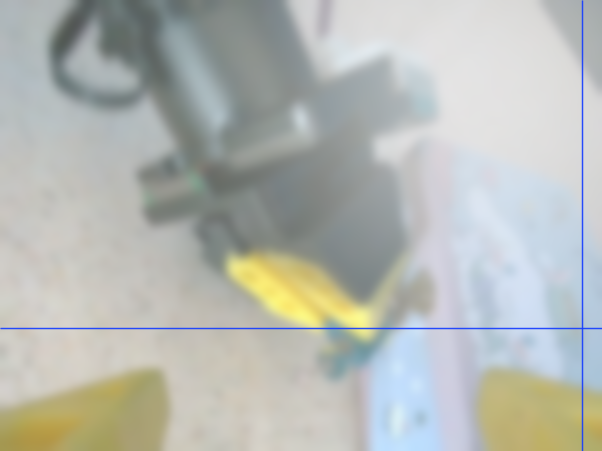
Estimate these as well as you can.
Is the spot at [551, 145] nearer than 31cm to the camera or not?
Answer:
No.
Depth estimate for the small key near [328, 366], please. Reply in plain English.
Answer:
Its depth is about 16.8cm.
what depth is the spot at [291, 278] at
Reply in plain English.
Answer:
15.3cm, roughly.
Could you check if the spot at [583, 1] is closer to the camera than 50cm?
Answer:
No.
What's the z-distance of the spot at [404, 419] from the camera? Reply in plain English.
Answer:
18.5cm, roughly.
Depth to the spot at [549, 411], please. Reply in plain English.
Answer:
About 6.7cm from the camera.
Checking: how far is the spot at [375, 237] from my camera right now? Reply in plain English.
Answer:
Roughly 15.1cm from the viewpoint.
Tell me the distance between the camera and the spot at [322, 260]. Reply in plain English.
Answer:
The depth is 13.2cm.
